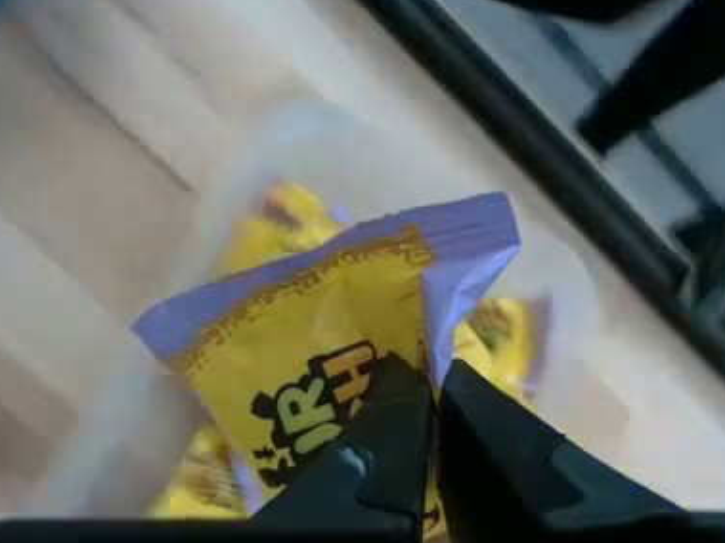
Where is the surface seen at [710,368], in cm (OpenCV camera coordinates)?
(17.8, 4.9, 31.1)

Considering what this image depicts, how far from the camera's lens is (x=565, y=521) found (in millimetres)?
57

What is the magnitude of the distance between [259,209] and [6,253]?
9.1cm

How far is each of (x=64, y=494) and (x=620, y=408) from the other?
0.774ft

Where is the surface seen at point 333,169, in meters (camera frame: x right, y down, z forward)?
(-0.012, -0.045, 0.276)

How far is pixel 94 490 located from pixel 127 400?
0.03 metres

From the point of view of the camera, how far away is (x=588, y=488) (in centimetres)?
6.3

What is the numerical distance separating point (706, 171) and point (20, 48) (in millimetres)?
1758

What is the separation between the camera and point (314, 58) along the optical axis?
0.29m

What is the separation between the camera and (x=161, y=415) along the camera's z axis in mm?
224

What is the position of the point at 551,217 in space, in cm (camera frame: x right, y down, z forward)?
(9.3, -2.7, 30.4)

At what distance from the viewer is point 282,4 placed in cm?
29.1

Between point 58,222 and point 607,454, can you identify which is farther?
point 607,454

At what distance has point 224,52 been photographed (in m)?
0.28

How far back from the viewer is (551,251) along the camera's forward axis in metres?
0.23

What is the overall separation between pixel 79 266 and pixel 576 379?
216mm

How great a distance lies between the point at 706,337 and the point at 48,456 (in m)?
0.29

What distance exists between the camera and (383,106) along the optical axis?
293mm

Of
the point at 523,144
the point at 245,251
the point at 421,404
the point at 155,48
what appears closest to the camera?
the point at 421,404

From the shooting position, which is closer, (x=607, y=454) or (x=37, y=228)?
(x=37, y=228)

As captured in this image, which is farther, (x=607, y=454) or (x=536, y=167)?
(x=536, y=167)

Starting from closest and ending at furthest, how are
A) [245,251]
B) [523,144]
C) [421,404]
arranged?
[421,404], [245,251], [523,144]

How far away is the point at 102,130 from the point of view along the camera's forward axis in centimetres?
24.8
